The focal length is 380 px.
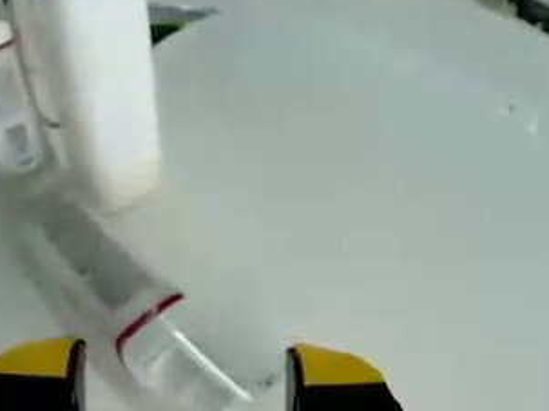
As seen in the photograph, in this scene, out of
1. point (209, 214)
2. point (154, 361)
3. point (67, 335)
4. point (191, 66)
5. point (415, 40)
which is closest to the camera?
point (154, 361)

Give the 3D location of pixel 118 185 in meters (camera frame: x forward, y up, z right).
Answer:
(0.163, 0.008, -0.069)

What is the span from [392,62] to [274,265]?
27.1cm

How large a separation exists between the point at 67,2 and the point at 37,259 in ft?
0.366

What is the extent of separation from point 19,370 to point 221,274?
3.68 inches

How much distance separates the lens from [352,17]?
1.495 ft

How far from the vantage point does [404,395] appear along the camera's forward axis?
12.6cm

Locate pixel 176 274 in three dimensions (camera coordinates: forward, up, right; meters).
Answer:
(0.155, -0.029, -0.040)

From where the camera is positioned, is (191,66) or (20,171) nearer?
(20,171)

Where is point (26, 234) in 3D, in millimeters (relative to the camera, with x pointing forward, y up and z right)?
(156, -16, -117)

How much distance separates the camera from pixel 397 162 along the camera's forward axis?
0.228 meters

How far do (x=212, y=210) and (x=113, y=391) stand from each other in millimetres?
97

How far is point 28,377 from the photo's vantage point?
73 mm

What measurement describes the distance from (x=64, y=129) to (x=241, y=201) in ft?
0.300

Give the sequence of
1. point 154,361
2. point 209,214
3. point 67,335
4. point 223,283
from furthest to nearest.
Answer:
point 209,214 > point 223,283 > point 67,335 > point 154,361

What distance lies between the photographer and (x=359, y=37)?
394 millimetres

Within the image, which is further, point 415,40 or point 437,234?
point 415,40

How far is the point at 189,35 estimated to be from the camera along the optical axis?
355 mm

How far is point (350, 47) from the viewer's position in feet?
1.190

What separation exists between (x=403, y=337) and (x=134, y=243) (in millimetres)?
122

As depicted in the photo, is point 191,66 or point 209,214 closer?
point 209,214

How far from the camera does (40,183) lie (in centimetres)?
18.2

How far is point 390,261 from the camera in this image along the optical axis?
172 millimetres
